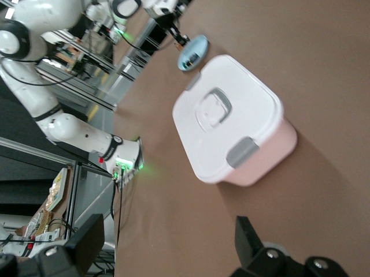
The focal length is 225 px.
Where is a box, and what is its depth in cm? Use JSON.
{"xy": [231, 132], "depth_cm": 46.9}
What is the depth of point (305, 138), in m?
0.501
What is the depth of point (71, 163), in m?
1.861
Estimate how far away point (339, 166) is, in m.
0.430
